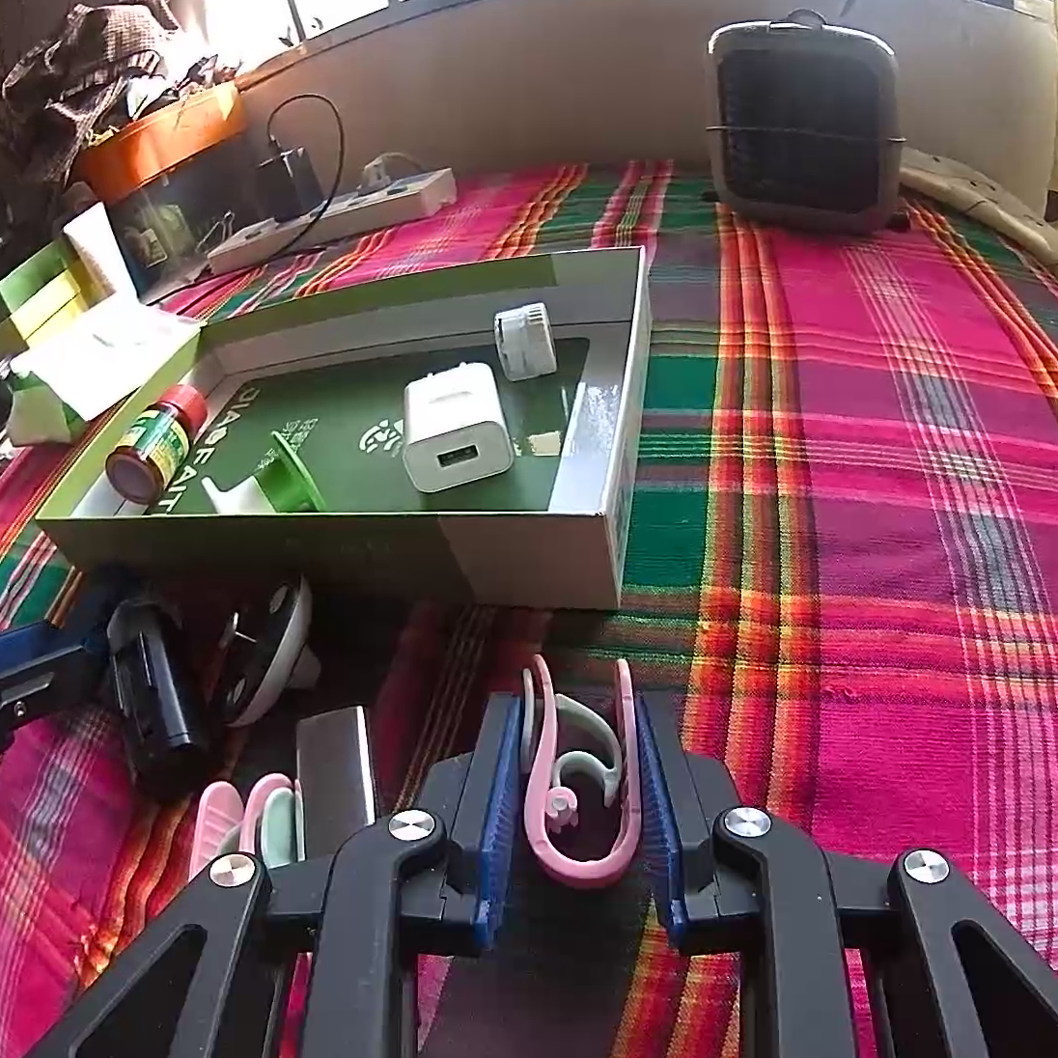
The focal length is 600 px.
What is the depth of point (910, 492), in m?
0.158
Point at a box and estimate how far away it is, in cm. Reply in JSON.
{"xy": [539, 534], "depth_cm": 13.0}
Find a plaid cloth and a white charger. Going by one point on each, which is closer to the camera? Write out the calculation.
Plaid cloth: pixel (936, 577), depth: about 13.9 cm
White charger: pixel (454, 420), depth: about 17.6 cm
Comparison: 13.9 < 17.6
Closer: plaid cloth
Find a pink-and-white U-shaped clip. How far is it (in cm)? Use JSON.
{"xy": [550, 804], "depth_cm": 10.7}
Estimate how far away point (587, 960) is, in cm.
9.8
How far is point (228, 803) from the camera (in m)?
0.119
